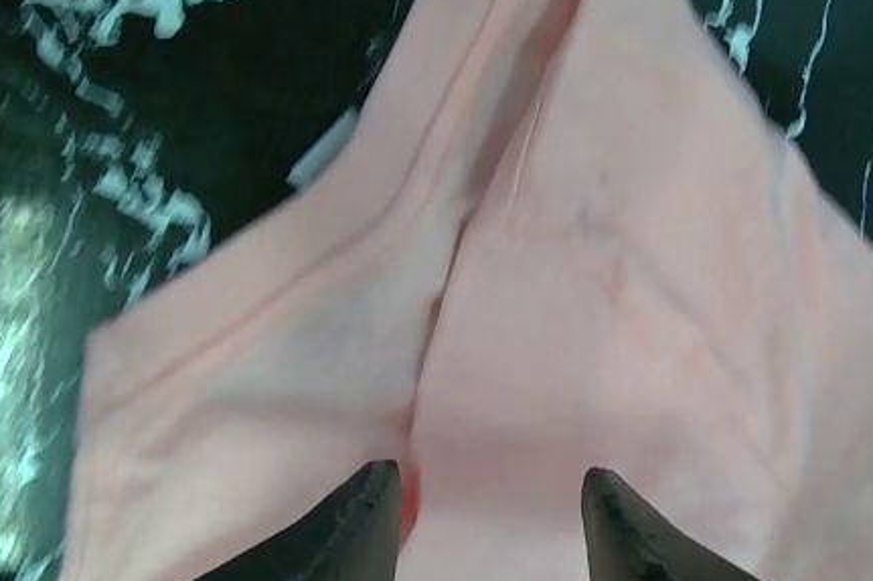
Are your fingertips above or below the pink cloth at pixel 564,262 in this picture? below
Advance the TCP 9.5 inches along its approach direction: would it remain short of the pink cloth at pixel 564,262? no
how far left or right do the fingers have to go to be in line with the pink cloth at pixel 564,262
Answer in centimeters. right by 2 centimeters
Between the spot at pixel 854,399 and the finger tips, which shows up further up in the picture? the spot at pixel 854,399
